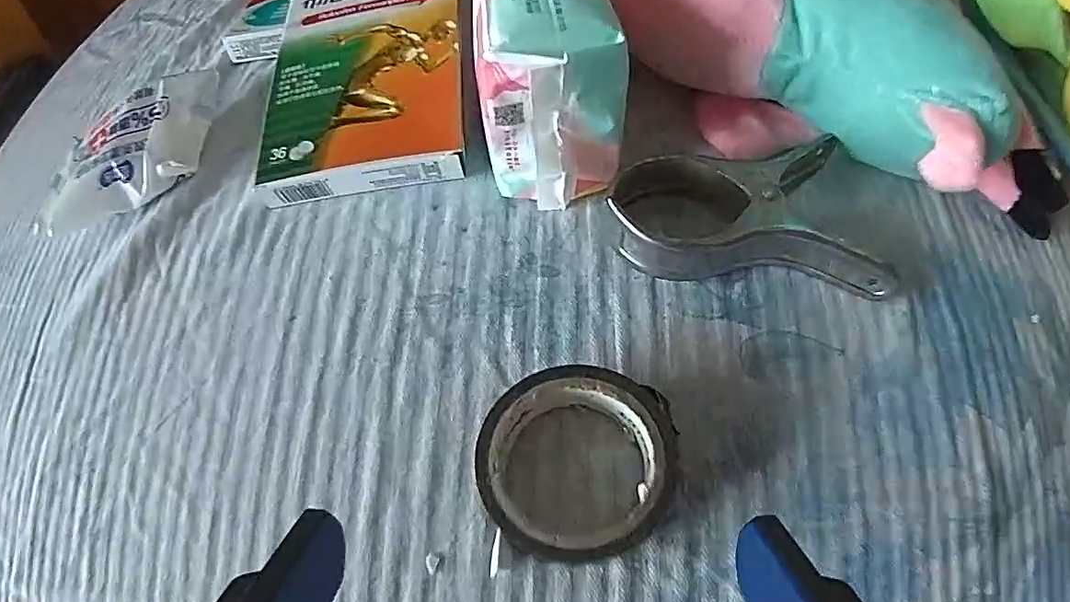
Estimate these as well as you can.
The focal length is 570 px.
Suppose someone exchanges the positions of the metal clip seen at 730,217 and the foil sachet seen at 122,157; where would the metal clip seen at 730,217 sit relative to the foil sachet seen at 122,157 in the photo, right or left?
left
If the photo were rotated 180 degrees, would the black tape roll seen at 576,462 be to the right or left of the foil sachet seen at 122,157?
left
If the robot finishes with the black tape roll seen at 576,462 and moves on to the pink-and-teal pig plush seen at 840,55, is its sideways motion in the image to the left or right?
right
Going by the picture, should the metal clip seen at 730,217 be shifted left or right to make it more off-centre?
right
